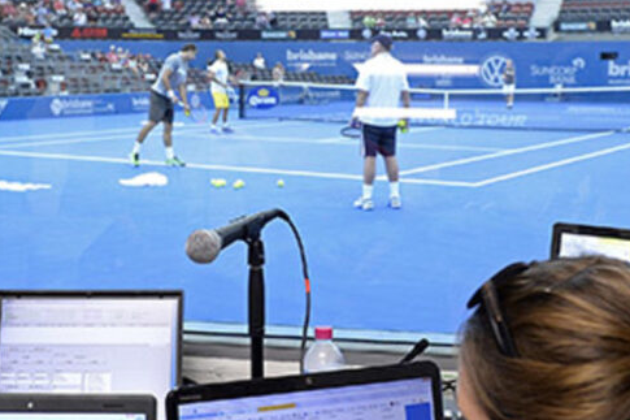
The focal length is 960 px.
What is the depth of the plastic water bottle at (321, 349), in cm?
228.5
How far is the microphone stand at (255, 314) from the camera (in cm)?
201.2
